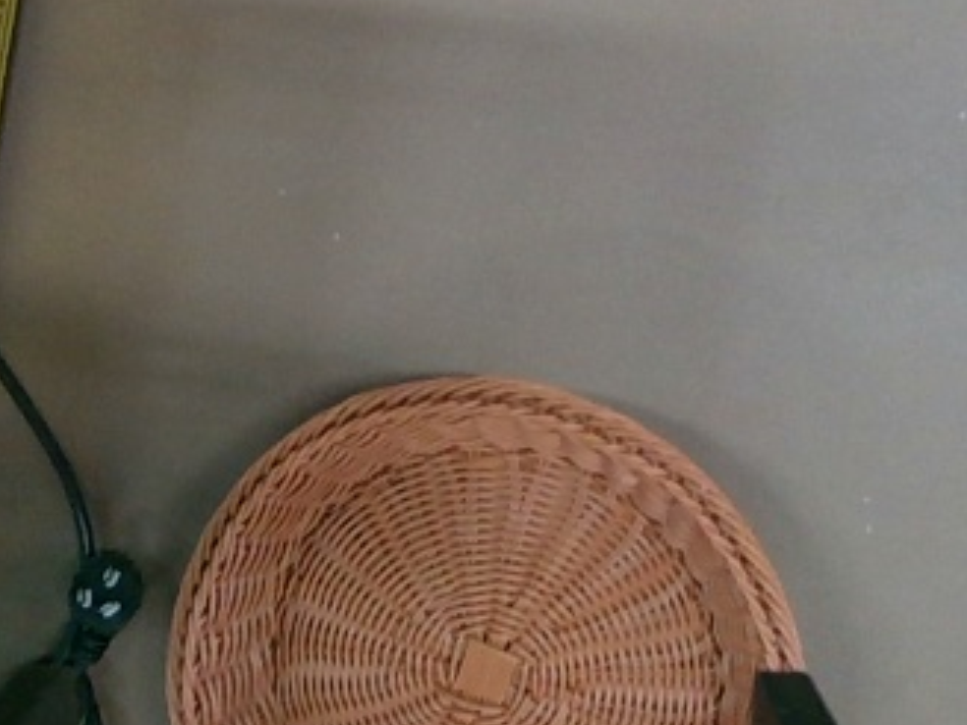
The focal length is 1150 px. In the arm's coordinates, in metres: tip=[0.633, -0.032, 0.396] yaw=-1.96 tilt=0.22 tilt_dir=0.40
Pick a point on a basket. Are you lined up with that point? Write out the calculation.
Basket: at (482, 670)
Where the gripper would land: (597, 425)
Gap right in the image ≈ -0.059 m
Gap up in the image ≈ -0.123 m
Image right, in the arm's axes = (cos(yaw), sin(yaw)) = (cos(-1.96), sin(-1.96)) = (-0.379, -0.925)
Image up, in the arm's axes = (-sin(yaw), cos(yaw)) = (0.925, -0.379)
Move = gap right × image right + gap up × image up = -0.059 × (-0.379, -0.925) + (-0.123) × (0.925, -0.379) = (-0.091, 0.101) m
New position = tip + move = (0.633, -0.032) + (-0.091, 0.101) = (0.542, 0.069) m
Length of the move = √((-0.091)² + 0.101²) = 0.136 m
Lined up (within 0.02 m)? 0.136 ≥ 0.02, so no
